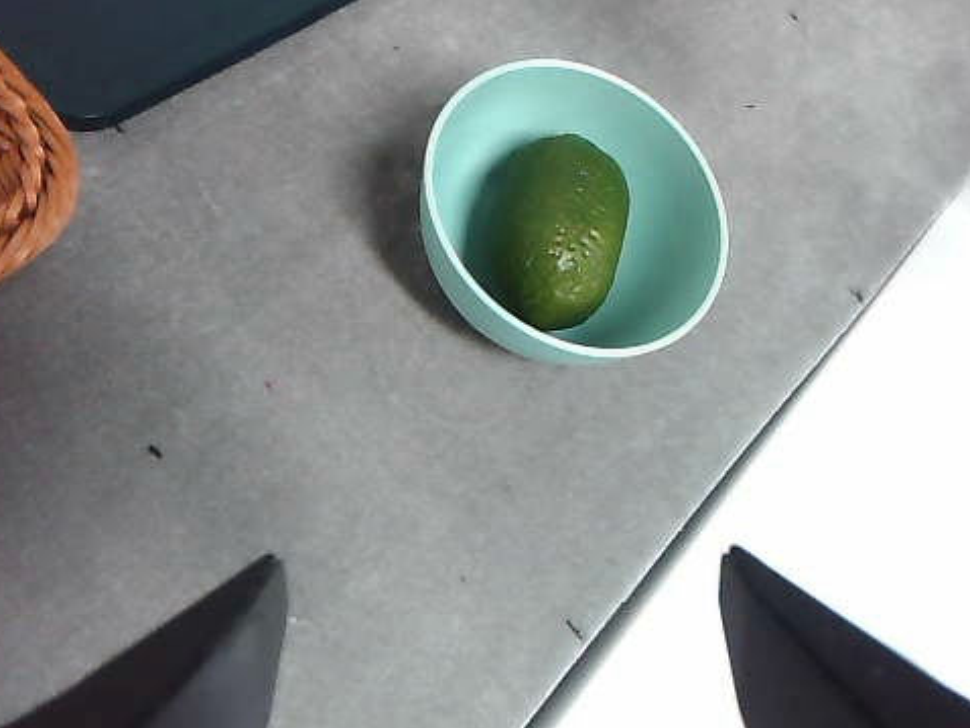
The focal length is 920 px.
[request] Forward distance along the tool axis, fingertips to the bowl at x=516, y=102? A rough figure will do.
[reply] 27 cm
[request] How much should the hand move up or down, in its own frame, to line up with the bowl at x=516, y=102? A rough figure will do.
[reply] up by 4 cm
